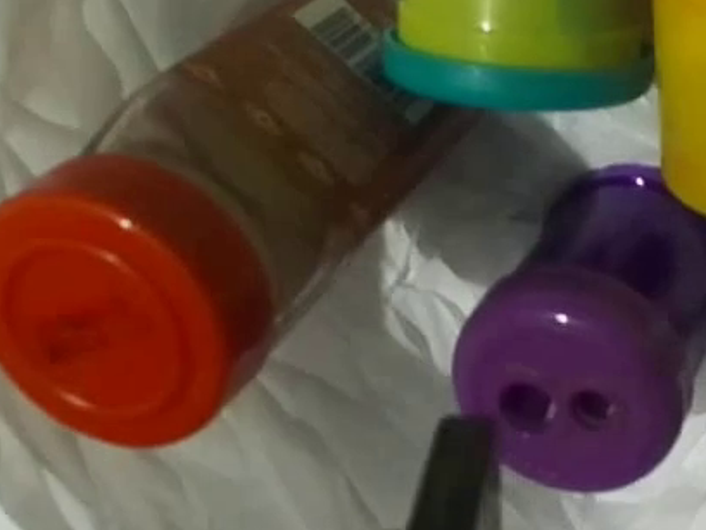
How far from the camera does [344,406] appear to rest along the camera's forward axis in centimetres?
29.9

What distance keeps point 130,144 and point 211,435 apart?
0.242ft

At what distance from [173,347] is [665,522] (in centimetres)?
15.5

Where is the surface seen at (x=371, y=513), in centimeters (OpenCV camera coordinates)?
(0.5, 5.6, 29.1)

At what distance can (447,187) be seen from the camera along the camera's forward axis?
0.28m

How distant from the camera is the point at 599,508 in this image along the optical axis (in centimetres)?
30.5

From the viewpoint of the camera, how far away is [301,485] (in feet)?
0.89

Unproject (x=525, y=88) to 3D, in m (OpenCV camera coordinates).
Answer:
(0.029, -0.030, 0.213)

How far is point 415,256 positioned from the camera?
0.29 m

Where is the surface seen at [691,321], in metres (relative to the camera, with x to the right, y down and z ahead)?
(0.065, 0.011, 0.238)

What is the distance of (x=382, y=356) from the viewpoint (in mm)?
303

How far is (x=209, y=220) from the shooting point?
7.65 inches

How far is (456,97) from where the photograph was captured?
0.714 feet

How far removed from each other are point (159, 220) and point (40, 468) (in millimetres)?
57

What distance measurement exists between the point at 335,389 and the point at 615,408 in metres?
0.09

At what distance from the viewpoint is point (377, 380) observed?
0.30 metres

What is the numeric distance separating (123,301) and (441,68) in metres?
0.07
